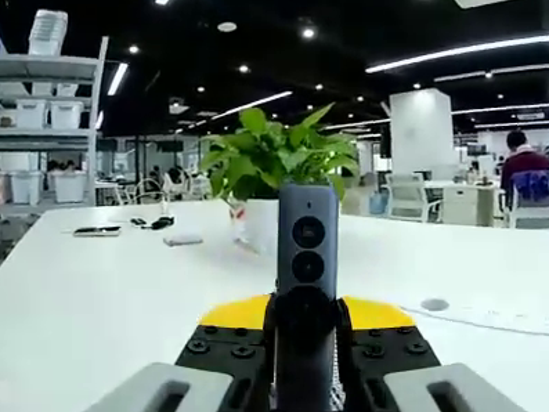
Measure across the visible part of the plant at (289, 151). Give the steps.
Actual span ≈ 34.6 cm
Endpoints: (207, 154), (354, 150)
Apparent span = √((354 - 207)² + (154 - 150)²) = 147 px
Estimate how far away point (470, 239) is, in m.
0.662
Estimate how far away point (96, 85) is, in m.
1.828
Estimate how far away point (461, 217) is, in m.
2.596
